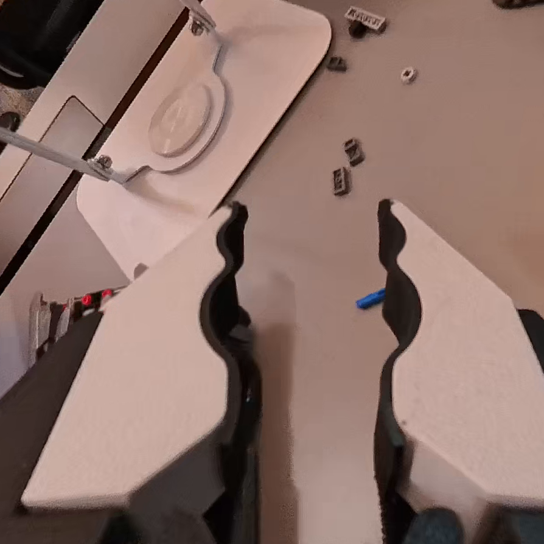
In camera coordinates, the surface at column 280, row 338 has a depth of 10.6 inches.
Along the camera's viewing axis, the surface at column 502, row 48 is 9.4 inches out.
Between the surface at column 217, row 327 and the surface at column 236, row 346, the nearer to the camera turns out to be the surface at column 217, row 327.
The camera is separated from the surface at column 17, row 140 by 12.4 inches.
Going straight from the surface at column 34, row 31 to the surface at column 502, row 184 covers 48.3 inches.
